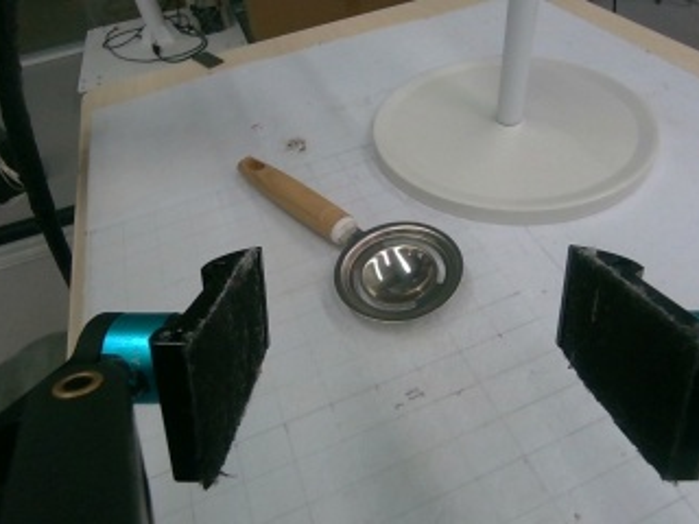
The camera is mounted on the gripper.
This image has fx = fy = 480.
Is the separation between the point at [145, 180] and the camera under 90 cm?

yep

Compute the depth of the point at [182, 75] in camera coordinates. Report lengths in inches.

About 20.3 in.

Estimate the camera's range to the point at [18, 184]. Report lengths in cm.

Roughly 154.8 cm from the viewpoint.

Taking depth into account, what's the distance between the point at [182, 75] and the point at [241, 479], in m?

approx 0.446 m

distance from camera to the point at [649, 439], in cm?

Somewhere near 7.4 cm.

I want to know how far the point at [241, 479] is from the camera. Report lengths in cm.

21.3 cm or so.

